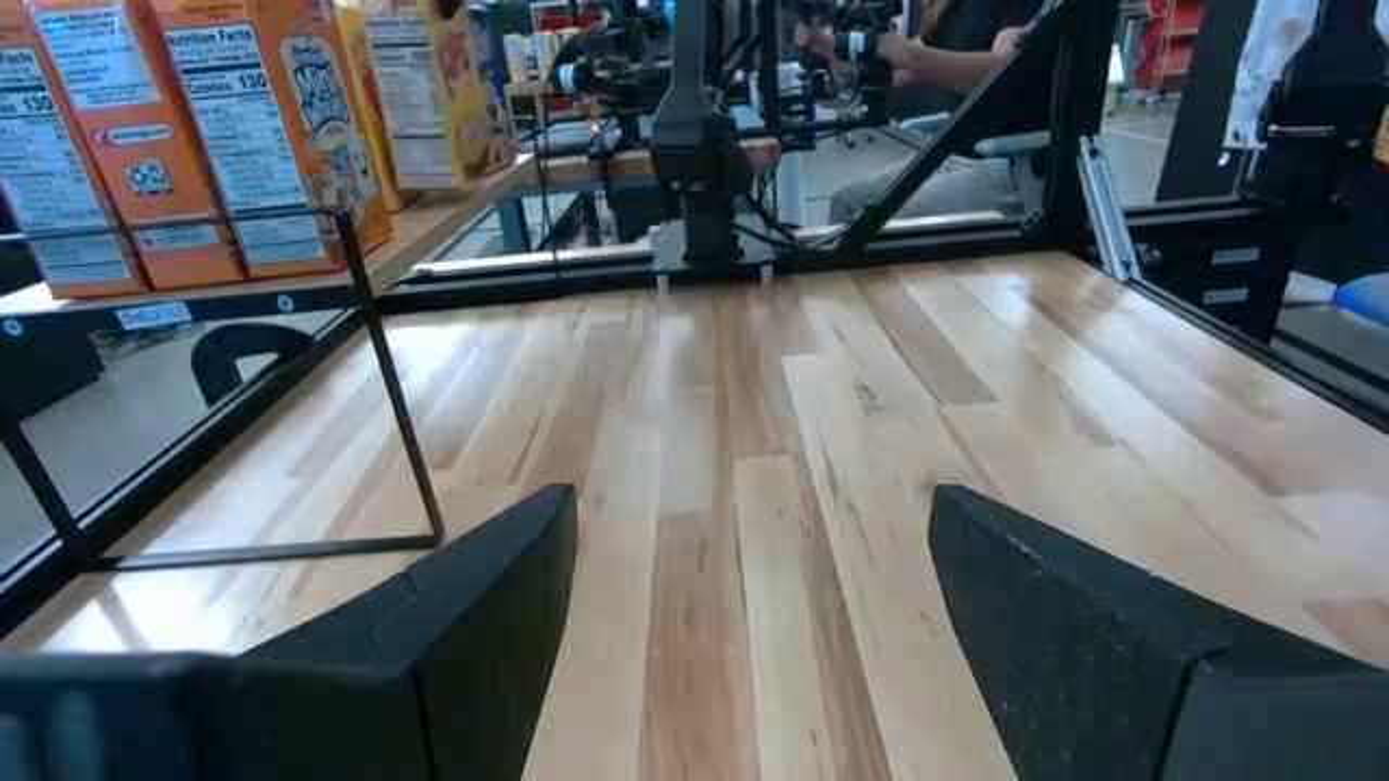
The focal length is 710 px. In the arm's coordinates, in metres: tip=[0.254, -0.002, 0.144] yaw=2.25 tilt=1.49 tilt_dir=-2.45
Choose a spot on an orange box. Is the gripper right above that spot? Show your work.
Orange box: at (257, 55)
Spot straight below the gripper: below the picture
Error right in the picture ≈ -0.182 m
Error up in the picture ≈ 0.223 m
Picture right, in the arm's axes = (cos(yaw), sin(yaw)) = (cos(2.25), sin(2.25)) = (-0.628, 0.778)
Picture up, in the arm's axes = (-sin(yaw), cos(yaw)) = (-0.778, -0.628)
Move = error right * picture right + error up * picture up = -0.182 * (-0.628, 0.778) + 0.223 * (-0.778, -0.628) = (-0.059, -0.282) m
Target = tip + move = (0.254, -0.002) + (-0.059, -0.282) = (0.195, -0.284) m
Length of the move = sqrt((-0.059)^2 + (-0.282)^2) = 0.288 m
Lined up (within 0.02 m)? 0.288 >= 0.02, so no
